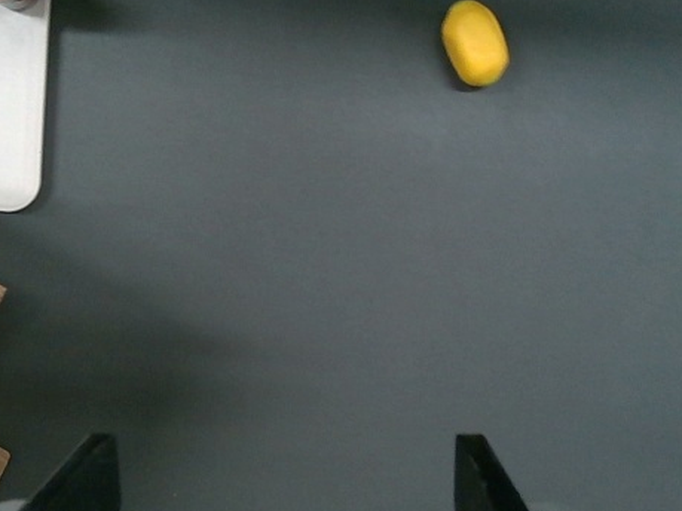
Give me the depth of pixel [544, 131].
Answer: Roughly 23.6 in.
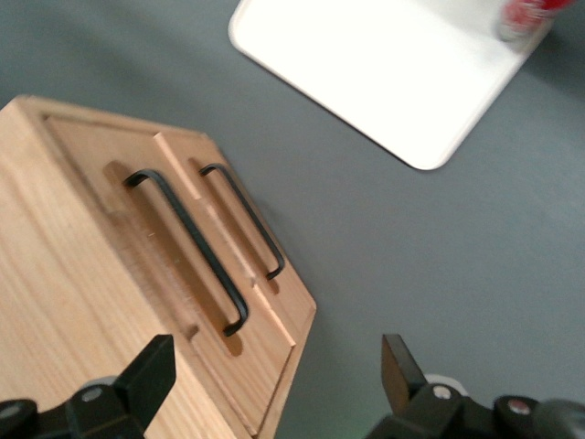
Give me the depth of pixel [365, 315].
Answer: Roughly 23.0 in.
